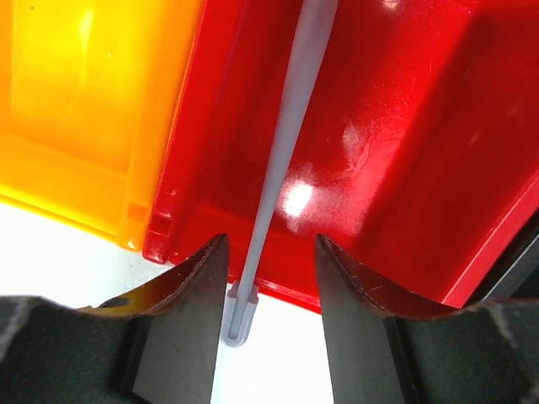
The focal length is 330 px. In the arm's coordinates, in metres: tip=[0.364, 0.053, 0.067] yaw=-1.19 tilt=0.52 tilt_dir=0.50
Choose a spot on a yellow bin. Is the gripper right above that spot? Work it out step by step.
Yellow bin: pixel (93, 69)
Where the gripper would land: (271, 234)
Error right in the picture ≈ -0.097 m
Error up in the picture ≈ 0.074 m
Picture right, in the arm's axes = (cos(yaw), sin(yaw)) = (cos(-1.19), sin(-1.19)) = (0.372, -0.928)
Picture up, in the arm's axes = (-sin(yaw), cos(yaw)) = (0.928, 0.372)
Move = error right · picture right + error up · picture up = -0.097 · (0.372, -0.928) + 0.074 · (0.928, 0.372) = (0.033, 0.118) m
Goal = tip + move = (0.364, 0.053) + (0.033, 0.118) = (0.397, 0.171) m
Length of the move = √(0.033² + 0.118²) = 0.123 m
Lined up (within 0.02 m)? 0.123 ≥ 0.02, so no
